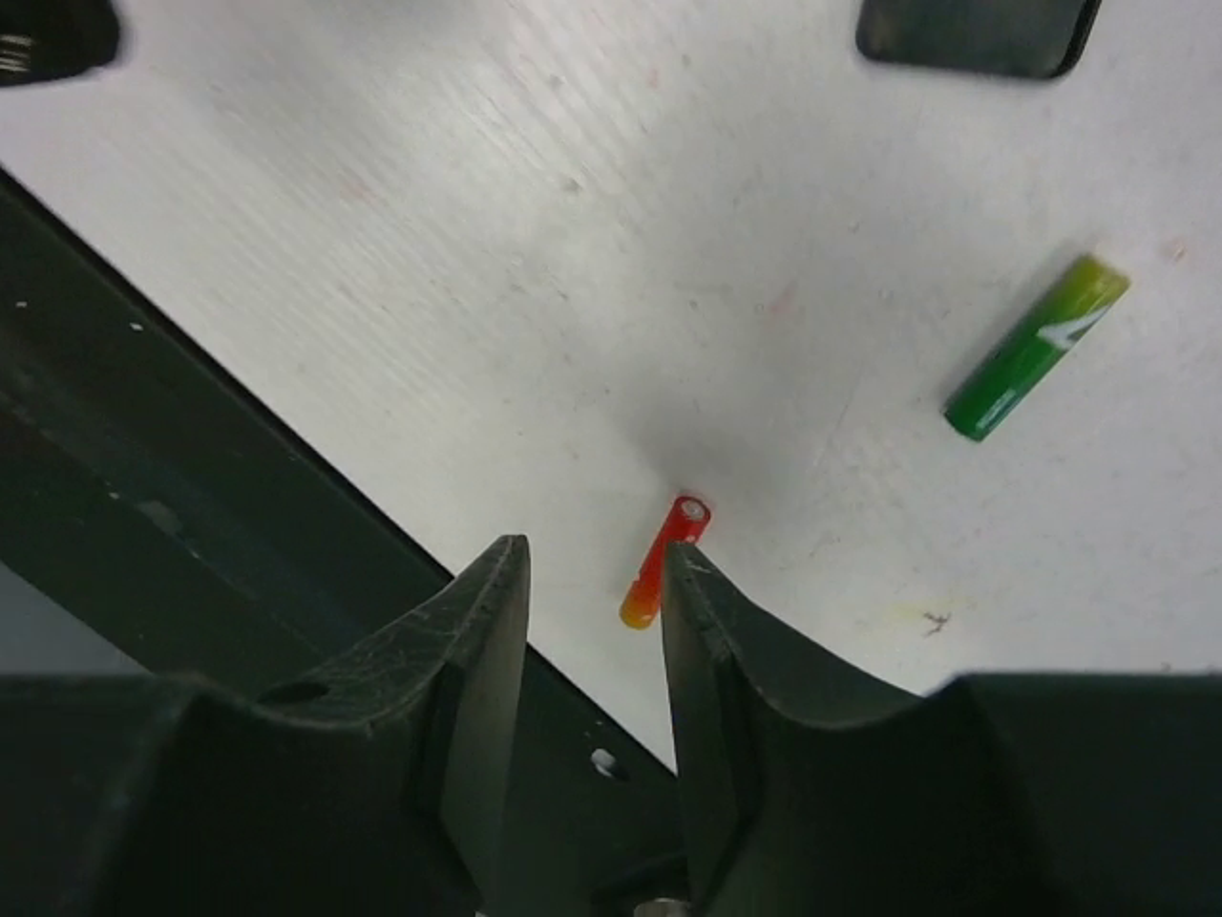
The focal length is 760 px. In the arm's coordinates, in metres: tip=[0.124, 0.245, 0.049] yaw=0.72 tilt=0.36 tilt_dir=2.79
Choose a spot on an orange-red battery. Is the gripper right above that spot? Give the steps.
Orange-red battery: pixel (690, 516)
Going straight down, the gripper lands at: (630, 428)
Offset right in the image ≈ 0.016 m
Offset up in the image ≈ -0.024 m
Image right, in the arm's axes = (cos(yaw), sin(yaw)) = (cos(0.72), sin(0.72)) = (0.752, 0.659)
Image up, in the arm's axes = (-sin(yaw), cos(yaw)) = (-0.659, 0.752)
Move = offset right × image right + offset up × image up = 0.016 × (0.752, 0.659) + (-0.024) × (-0.659, 0.752) = (0.028, -0.008) m
Target = tip + move = (0.124, 0.245) + (0.028, -0.008) = (0.152, 0.237) m
Length of the move = √(0.028² + (-0.008)²) = 0.029 m
Lined up (within 0.02 m)? 0.029 ≥ 0.02, so no
